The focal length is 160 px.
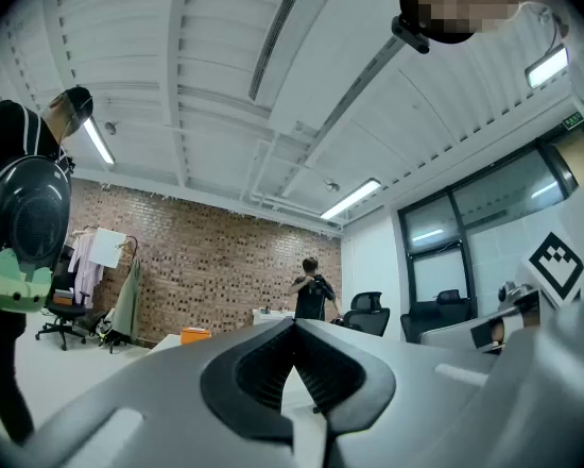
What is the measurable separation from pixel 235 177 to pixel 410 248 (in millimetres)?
3197

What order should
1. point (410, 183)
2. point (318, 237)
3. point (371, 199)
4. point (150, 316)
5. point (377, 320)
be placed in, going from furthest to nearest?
point (318, 237)
point (371, 199)
point (410, 183)
point (150, 316)
point (377, 320)

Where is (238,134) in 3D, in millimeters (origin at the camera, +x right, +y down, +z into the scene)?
(-676, -1271, 1811)

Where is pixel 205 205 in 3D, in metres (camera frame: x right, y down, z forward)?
(-1.498, -0.502, 2.567)

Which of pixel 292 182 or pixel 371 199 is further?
pixel 371 199

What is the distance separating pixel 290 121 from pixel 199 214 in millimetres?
2051

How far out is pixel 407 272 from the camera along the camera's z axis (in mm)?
2228

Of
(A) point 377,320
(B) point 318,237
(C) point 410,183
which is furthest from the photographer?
(B) point 318,237

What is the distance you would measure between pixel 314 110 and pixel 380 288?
2.655 metres

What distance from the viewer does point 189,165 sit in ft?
7.483

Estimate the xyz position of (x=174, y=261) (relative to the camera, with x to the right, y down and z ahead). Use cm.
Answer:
(-179.1, 39.6, 209.4)

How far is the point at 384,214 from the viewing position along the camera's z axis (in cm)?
264.9

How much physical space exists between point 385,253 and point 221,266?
8.934ft

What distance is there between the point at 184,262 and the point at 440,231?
3957 mm

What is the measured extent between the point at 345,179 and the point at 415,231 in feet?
4.872

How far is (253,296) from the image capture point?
2433 mm

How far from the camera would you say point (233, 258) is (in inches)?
98.22

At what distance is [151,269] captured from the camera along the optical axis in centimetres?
190.0

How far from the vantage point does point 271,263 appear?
108.39 inches

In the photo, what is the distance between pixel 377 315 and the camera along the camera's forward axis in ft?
3.671

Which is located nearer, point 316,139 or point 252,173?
point 316,139

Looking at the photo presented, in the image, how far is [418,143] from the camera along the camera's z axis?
159.0 centimetres

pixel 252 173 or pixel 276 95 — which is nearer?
pixel 276 95
